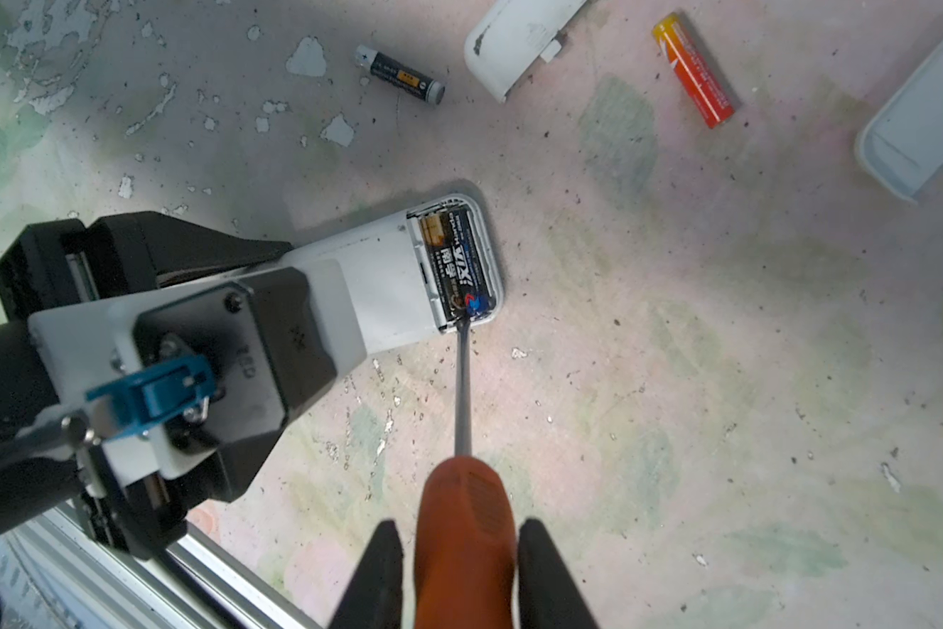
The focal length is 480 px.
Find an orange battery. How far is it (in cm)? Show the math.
Location: (704, 88)
Edge pixels: (663, 19), (723, 121)
Span in the image = √((723 − 663)² + (121 − 19)²) = 118 px
Actual span ≈ 4.3 cm
Depth = focal length × actual span ÷ span in the image = 480 × 4.3 ÷ 118 = 17.5 cm
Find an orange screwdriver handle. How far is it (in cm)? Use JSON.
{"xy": [467, 532], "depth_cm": 8.3}
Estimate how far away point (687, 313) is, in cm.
20.0
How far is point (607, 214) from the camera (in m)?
0.204
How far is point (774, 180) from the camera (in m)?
0.187
